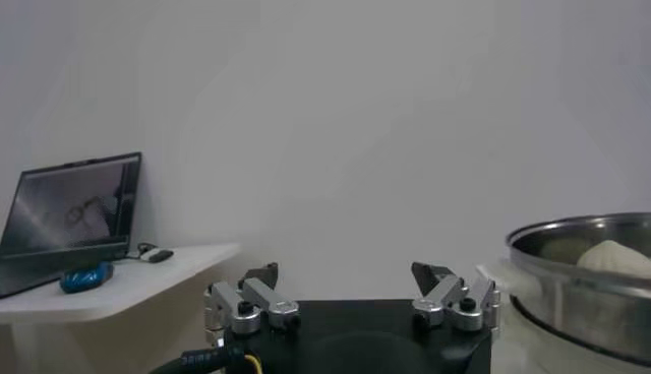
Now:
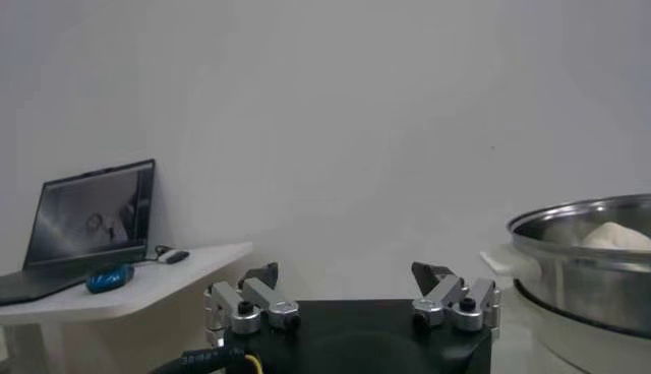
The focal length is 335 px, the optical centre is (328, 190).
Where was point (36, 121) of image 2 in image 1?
[16, 106]
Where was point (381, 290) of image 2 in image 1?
[370, 297]
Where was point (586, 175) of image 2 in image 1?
[580, 190]
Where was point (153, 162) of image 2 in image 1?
[139, 155]
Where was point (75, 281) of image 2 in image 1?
[49, 278]
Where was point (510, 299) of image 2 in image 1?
[506, 315]
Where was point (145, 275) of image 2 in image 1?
[126, 275]
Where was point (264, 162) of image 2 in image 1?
[256, 161]
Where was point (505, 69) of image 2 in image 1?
[505, 79]
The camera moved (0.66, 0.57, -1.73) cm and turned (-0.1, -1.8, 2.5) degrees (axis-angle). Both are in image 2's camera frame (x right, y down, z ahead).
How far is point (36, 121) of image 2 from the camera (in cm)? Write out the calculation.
In image 1: (16, 106)
Lens distortion: small
Corrected for the turn = (16, 106) rotated by (0.1, 1.8, -2.5) degrees = (32, 121)
Parallax in x = 32 - 36 = -4 px, too small to triangulate
Estimated depth ~ 89.3 cm
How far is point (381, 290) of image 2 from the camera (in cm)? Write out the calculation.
In image 1: (370, 297)
Lens distortion: small
Corrected for the turn = (370, 297) rotated by (0.1, 1.8, -2.5) degrees = (385, 295)
Parallax in y = 295 - 290 = 5 px, too small to triangulate
Estimated depth ~ 70.5 cm
